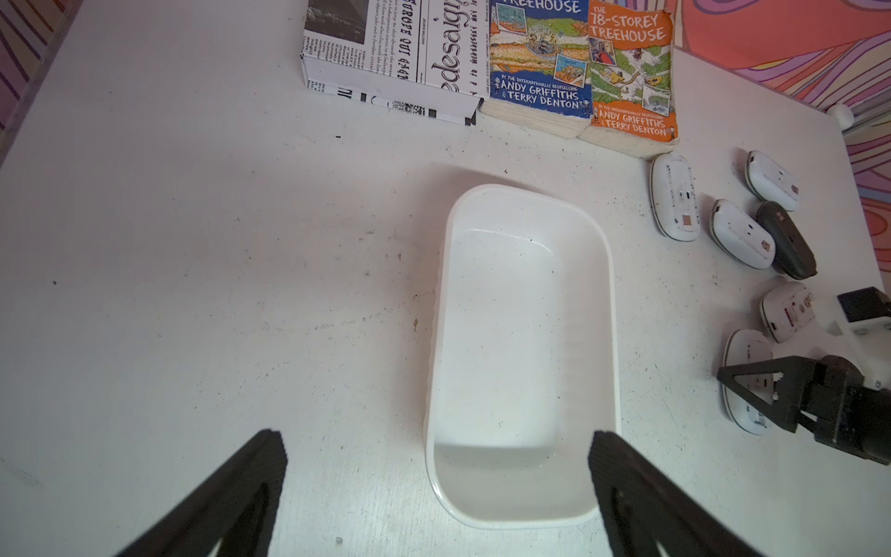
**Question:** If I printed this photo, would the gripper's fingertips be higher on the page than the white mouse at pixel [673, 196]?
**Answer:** No.

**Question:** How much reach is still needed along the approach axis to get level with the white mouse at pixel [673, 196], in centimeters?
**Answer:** I'd say 32.8 centimetres.

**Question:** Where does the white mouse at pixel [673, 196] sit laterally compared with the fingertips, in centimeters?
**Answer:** 28.4 centimetres right to line up with the white mouse at pixel [673, 196].

